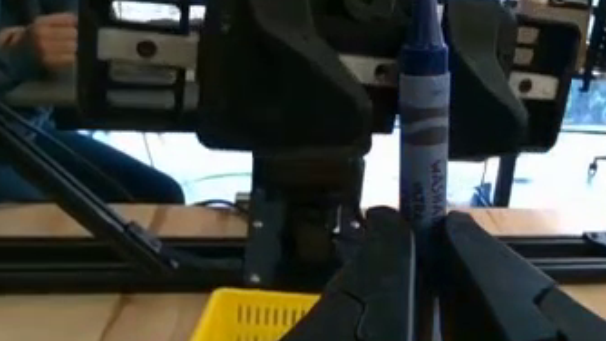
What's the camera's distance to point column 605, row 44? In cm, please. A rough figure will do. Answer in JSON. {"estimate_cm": 206}
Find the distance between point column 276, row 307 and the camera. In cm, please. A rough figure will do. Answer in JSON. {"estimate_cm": 47}
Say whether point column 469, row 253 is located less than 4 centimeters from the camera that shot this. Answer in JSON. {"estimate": false}
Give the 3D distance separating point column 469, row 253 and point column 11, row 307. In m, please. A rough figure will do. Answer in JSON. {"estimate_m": 0.55}
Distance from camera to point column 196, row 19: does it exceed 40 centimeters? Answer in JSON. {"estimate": false}
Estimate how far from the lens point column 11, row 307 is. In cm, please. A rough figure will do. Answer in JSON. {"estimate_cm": 55}
